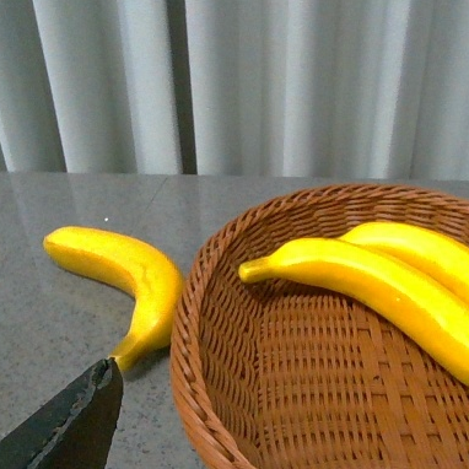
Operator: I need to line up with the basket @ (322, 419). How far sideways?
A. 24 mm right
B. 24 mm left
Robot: A. 24 mm right
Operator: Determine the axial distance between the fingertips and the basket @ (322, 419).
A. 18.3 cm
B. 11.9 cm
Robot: B. 11.9 cm
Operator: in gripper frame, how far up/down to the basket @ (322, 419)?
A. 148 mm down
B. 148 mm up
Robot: A. 148 mm down
